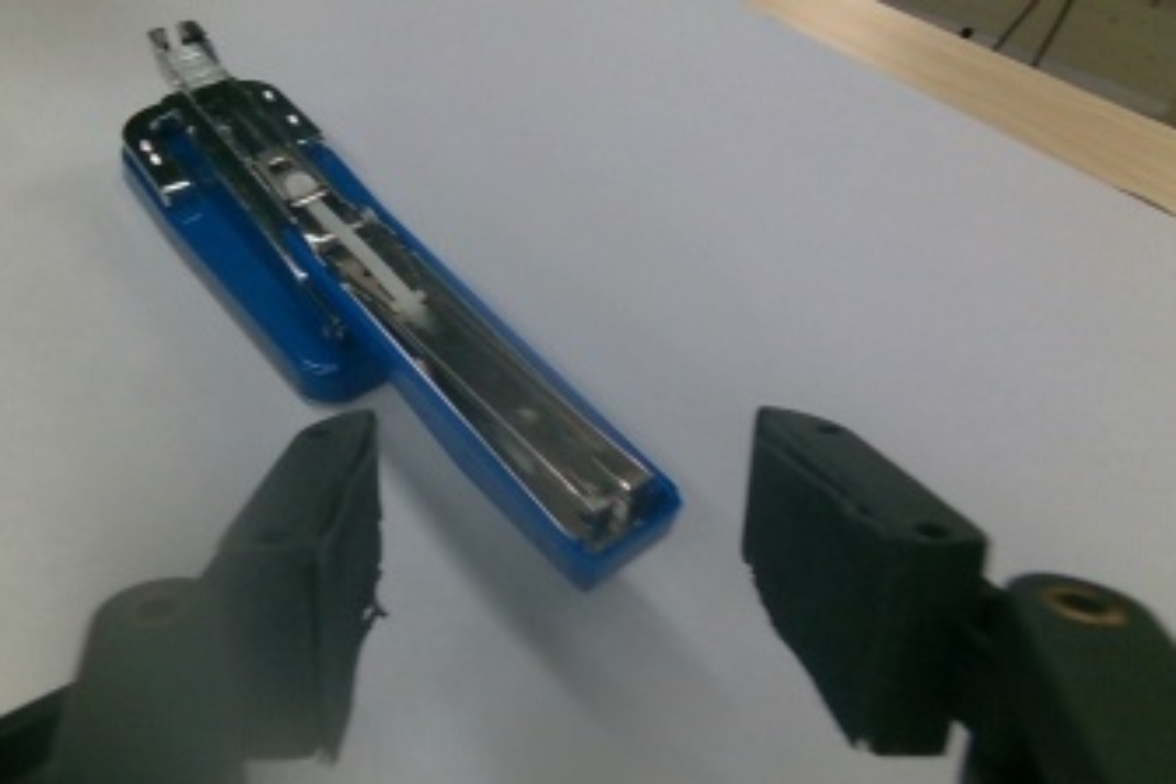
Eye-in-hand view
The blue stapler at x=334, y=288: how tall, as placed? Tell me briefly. Its top is 0.040 m up.
